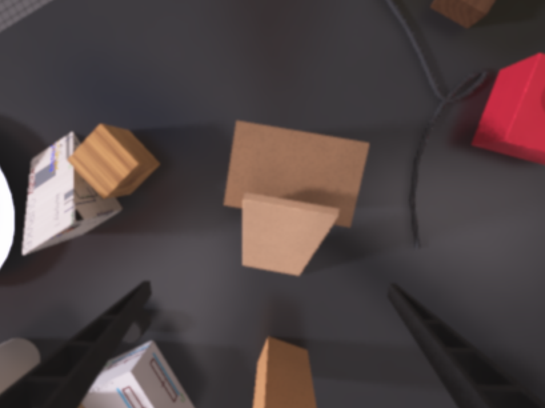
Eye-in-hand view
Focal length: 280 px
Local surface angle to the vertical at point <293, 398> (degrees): 0
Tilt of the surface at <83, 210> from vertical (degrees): 0
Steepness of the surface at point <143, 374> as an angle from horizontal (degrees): 90
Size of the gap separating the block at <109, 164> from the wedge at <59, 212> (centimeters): 0.6
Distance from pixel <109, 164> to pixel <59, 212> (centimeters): 4.9
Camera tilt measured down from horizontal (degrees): 82
